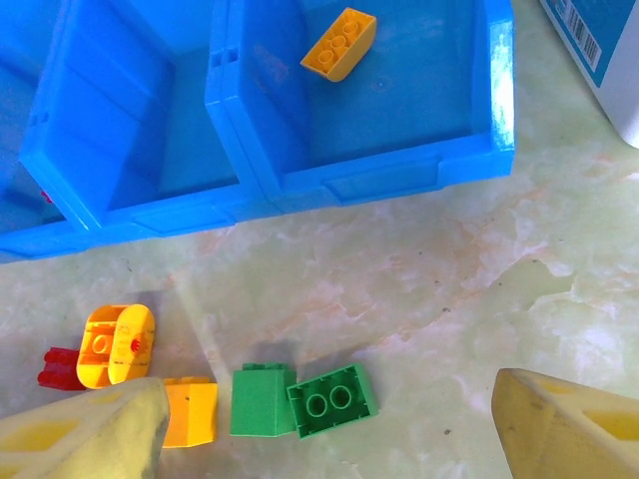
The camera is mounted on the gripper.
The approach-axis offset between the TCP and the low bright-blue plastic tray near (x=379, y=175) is 6.6 inches.
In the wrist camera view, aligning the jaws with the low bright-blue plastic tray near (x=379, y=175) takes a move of 1.3 inches right and 0.3 inches up.
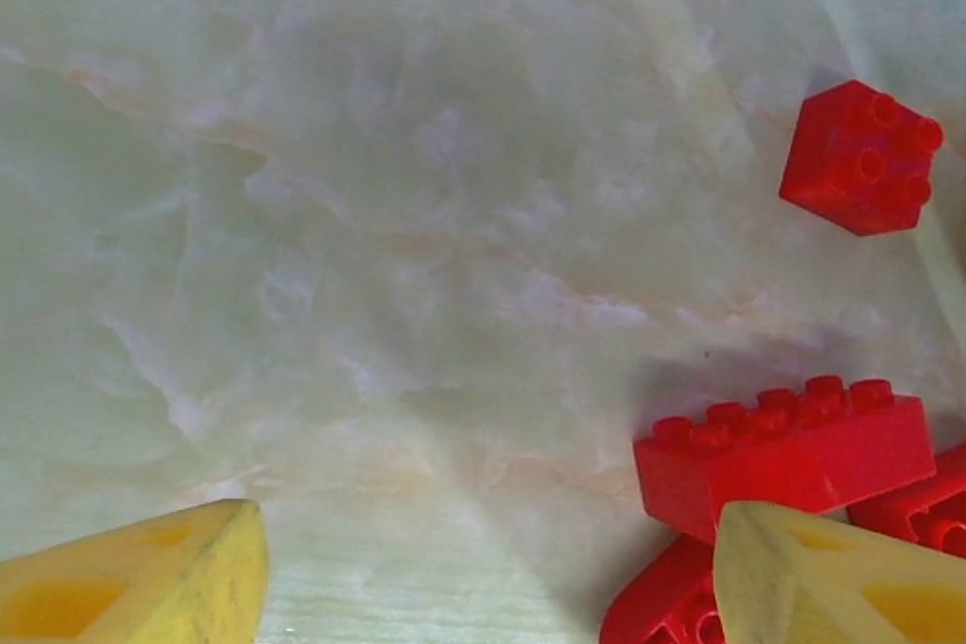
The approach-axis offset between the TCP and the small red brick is 4.4 inches.
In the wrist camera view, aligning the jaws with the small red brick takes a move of 3.7 inches right and 0.1 inches up.
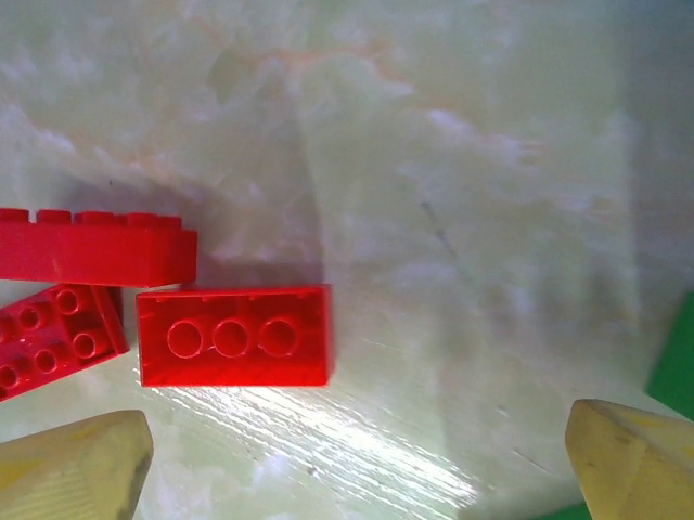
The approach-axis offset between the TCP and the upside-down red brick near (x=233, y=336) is 1.9 inches.
